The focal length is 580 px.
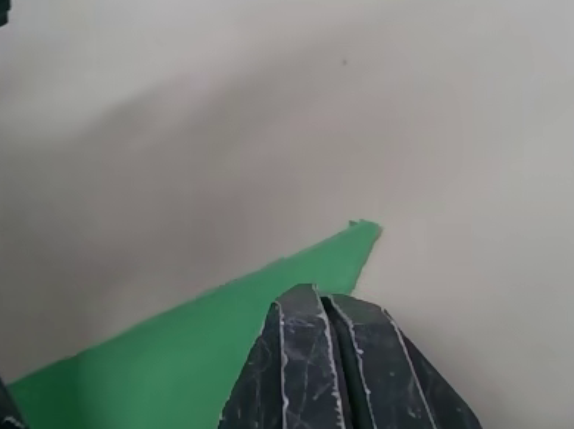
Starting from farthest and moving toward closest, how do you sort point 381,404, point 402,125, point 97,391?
1. point 402,125
2. point 97,391
3. point 381,404

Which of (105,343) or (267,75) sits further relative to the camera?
(267,75)

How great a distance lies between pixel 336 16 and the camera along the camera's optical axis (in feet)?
0.529

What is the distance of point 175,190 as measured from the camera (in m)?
0.128

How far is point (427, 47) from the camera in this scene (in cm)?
15.0

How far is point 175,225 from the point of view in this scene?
0.399 feet

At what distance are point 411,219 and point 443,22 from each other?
0.218 feet

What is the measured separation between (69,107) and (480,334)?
11.1 centimetres

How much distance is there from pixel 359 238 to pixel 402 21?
7.2cm

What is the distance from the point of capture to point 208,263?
0.114 meters

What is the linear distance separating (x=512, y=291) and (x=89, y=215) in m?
0.088

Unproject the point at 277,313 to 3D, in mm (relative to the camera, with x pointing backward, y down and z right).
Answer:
(-83, 14, -1)

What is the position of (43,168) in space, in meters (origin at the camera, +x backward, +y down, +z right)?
(-0.135, -0.011, -0.057)

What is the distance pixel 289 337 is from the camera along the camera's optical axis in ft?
0.243

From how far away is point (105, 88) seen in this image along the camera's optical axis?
15.1 centimetres

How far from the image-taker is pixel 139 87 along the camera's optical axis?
0.151 m

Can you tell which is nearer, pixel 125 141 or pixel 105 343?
pixel 105 343

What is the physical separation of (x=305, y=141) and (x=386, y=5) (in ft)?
0.184

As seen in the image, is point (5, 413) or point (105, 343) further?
point (105, 343)

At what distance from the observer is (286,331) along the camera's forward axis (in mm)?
75

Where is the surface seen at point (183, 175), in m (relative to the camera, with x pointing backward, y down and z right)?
(-0.130, -0.009, -0.023)

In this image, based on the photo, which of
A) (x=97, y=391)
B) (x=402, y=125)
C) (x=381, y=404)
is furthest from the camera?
(x=402, y=125)

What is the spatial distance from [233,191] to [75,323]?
0.137 feet
